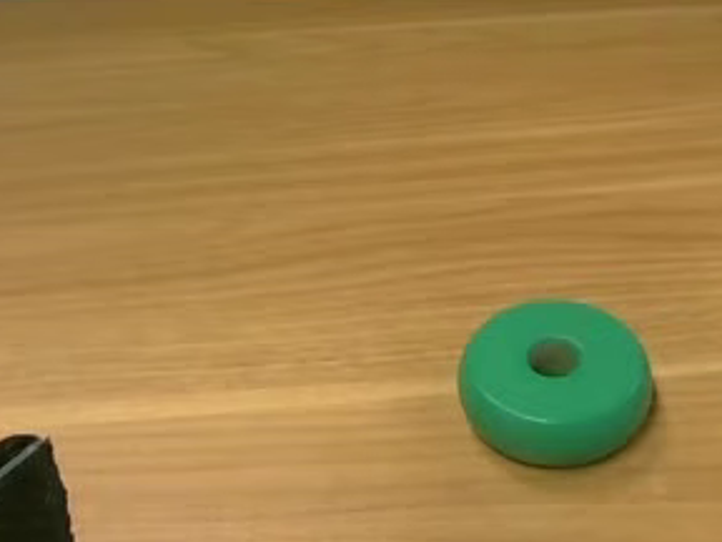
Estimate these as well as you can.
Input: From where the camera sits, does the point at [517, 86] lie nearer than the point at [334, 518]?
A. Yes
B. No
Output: B.
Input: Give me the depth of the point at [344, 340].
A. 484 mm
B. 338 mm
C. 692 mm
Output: B.
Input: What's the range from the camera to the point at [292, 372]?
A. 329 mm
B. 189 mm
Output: A.
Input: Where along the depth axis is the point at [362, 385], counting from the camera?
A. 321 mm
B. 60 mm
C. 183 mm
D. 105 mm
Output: A.
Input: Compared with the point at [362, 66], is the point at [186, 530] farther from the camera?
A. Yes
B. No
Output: B.
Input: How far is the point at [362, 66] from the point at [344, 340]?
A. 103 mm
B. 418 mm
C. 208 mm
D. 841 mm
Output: C.
